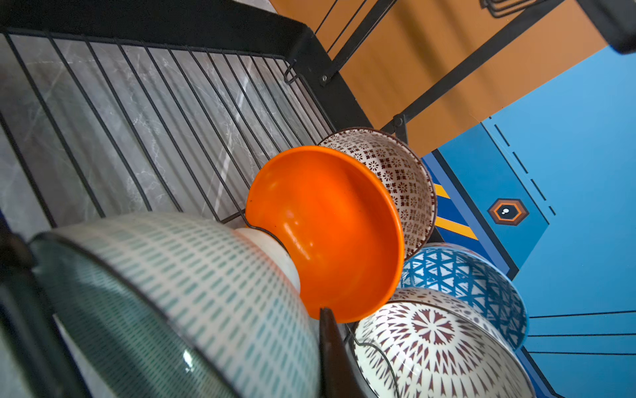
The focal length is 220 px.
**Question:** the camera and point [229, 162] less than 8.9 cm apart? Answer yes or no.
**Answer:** no

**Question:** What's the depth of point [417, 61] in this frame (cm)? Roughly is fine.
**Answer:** 33 cm

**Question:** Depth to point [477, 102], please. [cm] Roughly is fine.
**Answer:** 31 cm

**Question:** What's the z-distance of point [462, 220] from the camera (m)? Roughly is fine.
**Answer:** 0.38 m

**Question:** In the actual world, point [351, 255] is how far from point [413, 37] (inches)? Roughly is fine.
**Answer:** 13 in

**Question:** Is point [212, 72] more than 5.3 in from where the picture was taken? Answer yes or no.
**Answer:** yes

